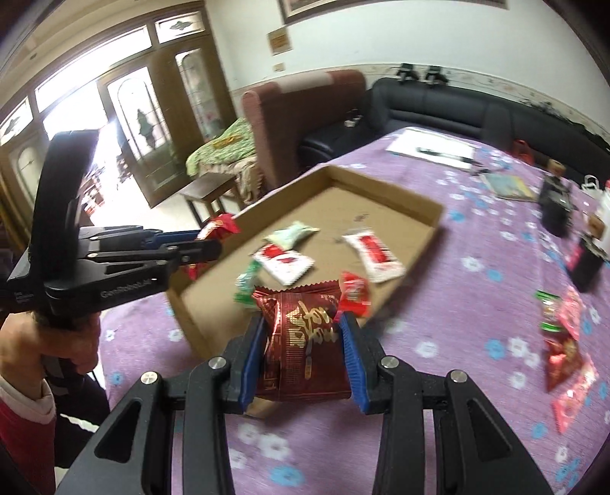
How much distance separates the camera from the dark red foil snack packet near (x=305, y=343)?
Looks like 10.1 cm.

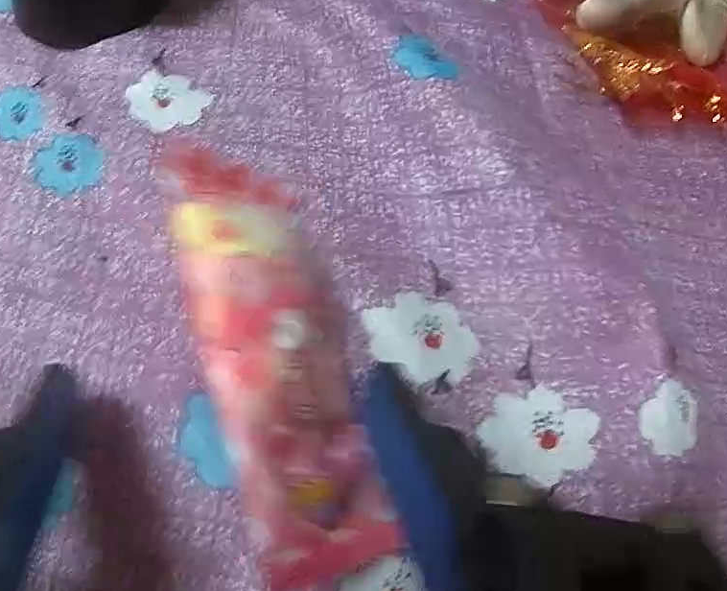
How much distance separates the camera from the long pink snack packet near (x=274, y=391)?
Looks like 12.2 cm.

